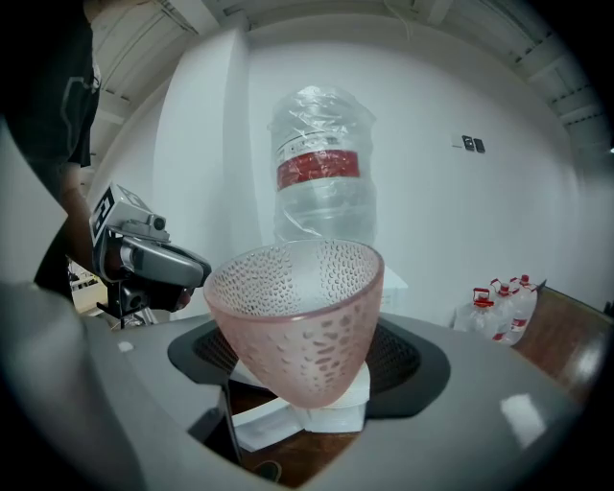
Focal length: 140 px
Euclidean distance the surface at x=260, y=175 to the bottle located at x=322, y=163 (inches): 22.4
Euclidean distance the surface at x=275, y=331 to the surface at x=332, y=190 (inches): 11.2
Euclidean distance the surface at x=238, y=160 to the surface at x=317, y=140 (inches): 20.2
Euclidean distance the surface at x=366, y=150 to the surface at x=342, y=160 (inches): 3.4
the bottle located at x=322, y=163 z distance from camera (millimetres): 273
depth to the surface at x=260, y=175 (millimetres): 721
